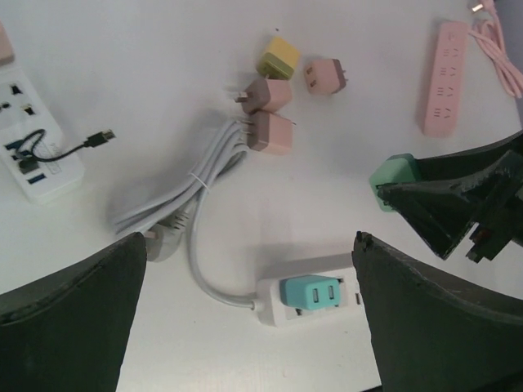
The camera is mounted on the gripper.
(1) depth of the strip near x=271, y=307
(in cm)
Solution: It's 35 cm away.
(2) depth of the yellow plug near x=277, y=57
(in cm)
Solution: It's 42 cm away.
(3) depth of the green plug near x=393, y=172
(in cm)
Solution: It's 32 cm away.
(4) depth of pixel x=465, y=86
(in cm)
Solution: It's 65 cm away.
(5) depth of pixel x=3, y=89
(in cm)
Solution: It's 27 cm away.
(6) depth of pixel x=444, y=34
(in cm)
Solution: It's 62 cm away.
